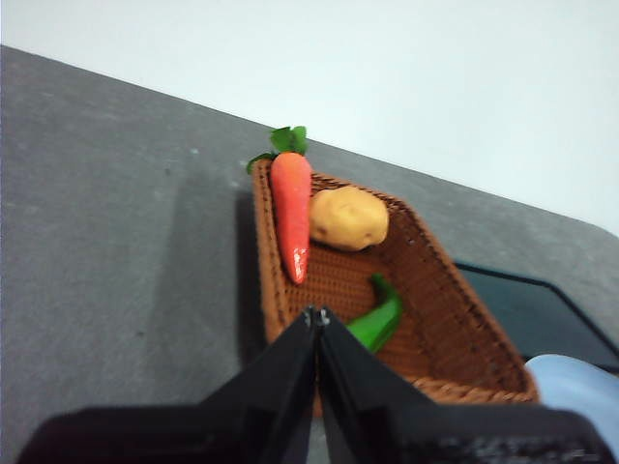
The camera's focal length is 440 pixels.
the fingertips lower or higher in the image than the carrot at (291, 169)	lower
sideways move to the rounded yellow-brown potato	right by 31 mm
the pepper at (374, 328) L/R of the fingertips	right
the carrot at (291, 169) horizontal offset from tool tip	left by 24 mm
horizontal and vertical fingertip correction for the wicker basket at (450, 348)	right by 108 mm, then down by 142 mm
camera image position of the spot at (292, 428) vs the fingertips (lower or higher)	lower
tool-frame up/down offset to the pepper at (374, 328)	down by 106 mm
